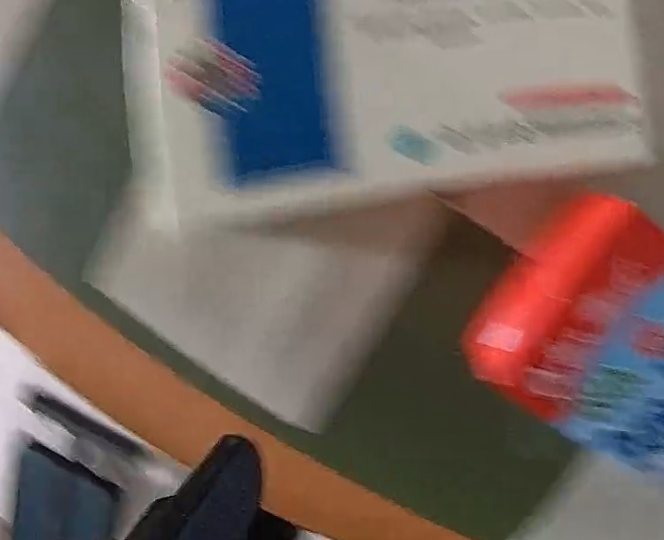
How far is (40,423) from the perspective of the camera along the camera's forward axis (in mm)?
1034

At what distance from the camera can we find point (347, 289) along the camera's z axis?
14.9cm

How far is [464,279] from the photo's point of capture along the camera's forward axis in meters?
0.144

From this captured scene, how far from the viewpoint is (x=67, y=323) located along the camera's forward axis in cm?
16.2

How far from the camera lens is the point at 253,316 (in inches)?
6.07

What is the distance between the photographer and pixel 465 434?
6.08 inches

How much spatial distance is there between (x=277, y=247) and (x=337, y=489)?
0.257 feet

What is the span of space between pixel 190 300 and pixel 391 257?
60 millimetres

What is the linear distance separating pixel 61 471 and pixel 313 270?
104.8 cm

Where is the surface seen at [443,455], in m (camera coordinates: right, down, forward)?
(0.032, 0.057, 0.157)

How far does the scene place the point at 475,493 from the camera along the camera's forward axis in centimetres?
15.9

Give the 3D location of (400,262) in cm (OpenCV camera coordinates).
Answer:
(1.8, -0.2, 14.6)

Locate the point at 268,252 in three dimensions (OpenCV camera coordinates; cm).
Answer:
(-1.8, -0.5, 14.9)

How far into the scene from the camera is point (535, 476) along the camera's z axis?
0.508 feet

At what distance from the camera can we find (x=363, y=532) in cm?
16.8

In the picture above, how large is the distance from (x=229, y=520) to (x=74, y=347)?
0.090 metres
